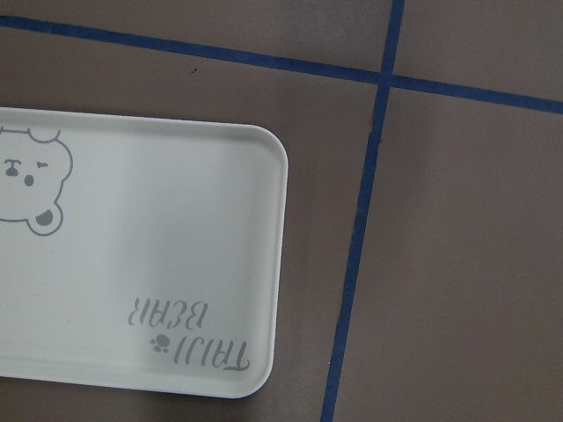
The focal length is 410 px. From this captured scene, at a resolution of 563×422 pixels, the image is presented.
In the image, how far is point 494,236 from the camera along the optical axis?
0.341 metres

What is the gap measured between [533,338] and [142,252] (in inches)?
13.29

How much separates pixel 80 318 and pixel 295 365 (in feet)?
0.611

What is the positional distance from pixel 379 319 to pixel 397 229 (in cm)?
7.8

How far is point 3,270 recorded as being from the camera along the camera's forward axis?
34.6 centimetres

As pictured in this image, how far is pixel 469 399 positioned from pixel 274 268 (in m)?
0.197

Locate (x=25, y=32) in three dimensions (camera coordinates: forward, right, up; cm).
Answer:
(34.7, -22.0, 15.2)

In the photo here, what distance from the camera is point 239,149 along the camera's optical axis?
0.342 meters

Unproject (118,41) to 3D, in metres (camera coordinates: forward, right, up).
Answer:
(0.346, -0.140, 0.143)

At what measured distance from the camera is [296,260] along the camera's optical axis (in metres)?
0.343

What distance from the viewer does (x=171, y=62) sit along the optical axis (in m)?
0.345

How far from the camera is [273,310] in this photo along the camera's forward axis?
13.40 inches

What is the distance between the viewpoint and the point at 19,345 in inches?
13.60

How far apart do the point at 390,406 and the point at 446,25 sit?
324 millimetres

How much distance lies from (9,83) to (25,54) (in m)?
0.028

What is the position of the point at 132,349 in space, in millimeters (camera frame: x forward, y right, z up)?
(344, -127, -119)

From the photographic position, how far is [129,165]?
1.130 feet

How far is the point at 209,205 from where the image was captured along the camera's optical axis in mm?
343
